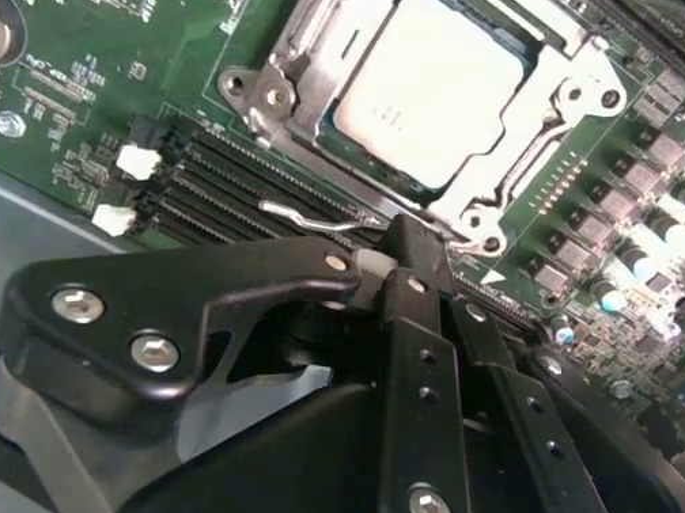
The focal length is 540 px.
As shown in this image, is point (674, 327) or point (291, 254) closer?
point (291, 254)

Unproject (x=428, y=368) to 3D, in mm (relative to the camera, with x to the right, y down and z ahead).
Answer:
(14, 19, 88)

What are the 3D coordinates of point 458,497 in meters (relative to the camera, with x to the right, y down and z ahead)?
(0.014, 0.030, 0.065)

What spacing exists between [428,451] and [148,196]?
0.413 ft

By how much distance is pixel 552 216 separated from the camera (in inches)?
6.89

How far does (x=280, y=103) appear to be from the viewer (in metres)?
0.158

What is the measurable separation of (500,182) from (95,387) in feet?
0.437

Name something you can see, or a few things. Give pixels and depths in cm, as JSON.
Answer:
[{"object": "cpu", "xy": [431, 83], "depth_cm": 15.1}]

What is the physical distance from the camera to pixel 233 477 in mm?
64

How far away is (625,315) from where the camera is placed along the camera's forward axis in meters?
0.191

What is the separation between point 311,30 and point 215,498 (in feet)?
0.412

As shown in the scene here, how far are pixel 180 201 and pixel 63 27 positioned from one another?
5.7 centimetres

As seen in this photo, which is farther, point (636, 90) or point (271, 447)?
point (636, 90)

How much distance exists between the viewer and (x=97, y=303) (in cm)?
7.5

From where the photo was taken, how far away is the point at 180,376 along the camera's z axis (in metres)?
0.069

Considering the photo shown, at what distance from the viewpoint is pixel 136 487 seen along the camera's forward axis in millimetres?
64

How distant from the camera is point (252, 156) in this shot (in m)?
0.170

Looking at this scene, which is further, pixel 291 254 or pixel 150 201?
pixel 150 201
